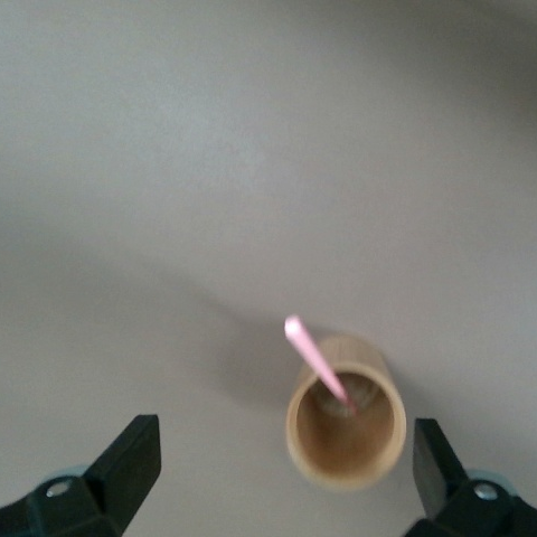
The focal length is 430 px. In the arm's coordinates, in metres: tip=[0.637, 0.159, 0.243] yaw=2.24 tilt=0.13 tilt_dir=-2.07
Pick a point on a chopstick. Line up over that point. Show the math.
Chopstick: at (318, 359)
Spot straight below the gripper: (319, 334)
Offset right in the image: about 0.006 m
Offset up in the image: about 0.006 m (measured parallel to the ground, though from here the point appears below the landing spot)
Image right, in the arm's axes = (cos(yaw), sin(yaw)) = (cos(2.24), sin(2.24)) = (-0.620, 0.784)
Image up, in the arm's axes = (-sin(yaw), cos(yaw)) = (-0.784, -0.620)
Move = offset right * image right + offset up * image up = 0.006 * (-0.620, 0.784) + 0.006 * (-0.784, -0.620) = (-0.008, 0.001) m
Target = tip + move = (0.637, 0.159) + (-0.008, 0.001) = (0.629, 0.160) m
Length of the move = sqrt((-0.008)^2 + 0.001^2) = 0.008 m
Already lined up (within 0.02 m)? 0.008 < 0.02, so yes
